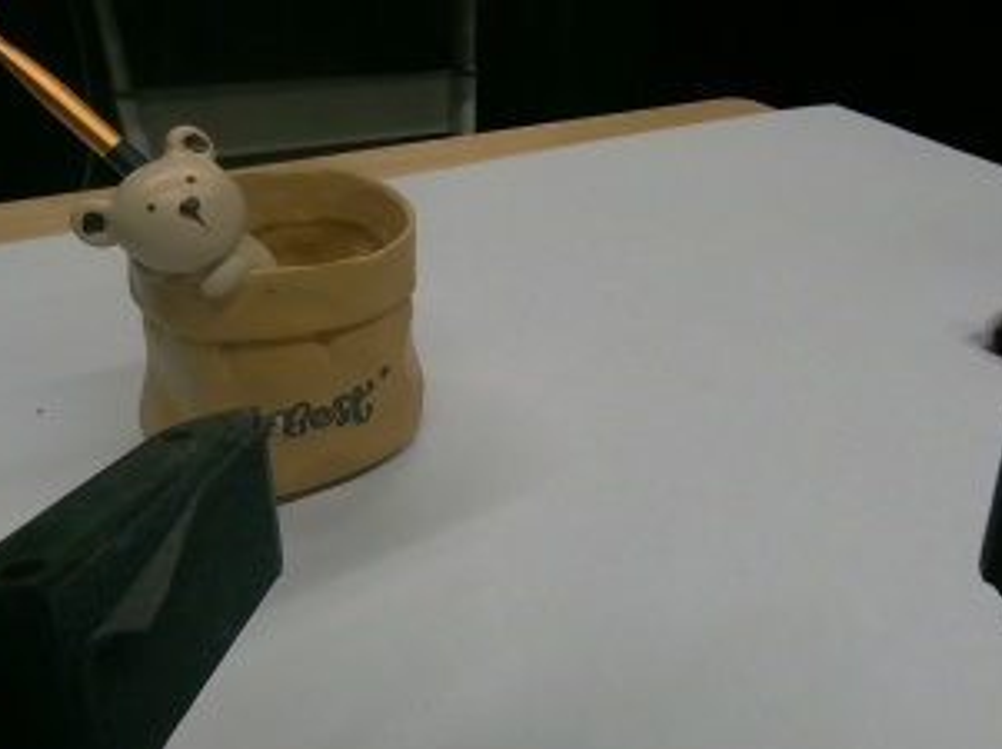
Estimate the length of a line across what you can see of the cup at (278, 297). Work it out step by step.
True size ≈ 7.5 cm
Opposite edges: (144, 344), (414, 250)
Size in pixels = √((414 − 144)² + (344 − 250)²) = 286 px
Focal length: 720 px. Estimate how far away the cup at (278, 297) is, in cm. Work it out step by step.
Distance = focal length × true size ÷ size in pixels = 720 × 7.5 ÷ 286 = 18.9 cm
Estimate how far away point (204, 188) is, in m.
0.158
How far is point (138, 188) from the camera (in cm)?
15.5
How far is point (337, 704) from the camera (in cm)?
16.9
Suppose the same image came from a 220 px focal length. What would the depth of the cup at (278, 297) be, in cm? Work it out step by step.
Distance = focal length × true size ÷ size in pixels = 220 × 7.5 ÷ 286 = 5.8 cm
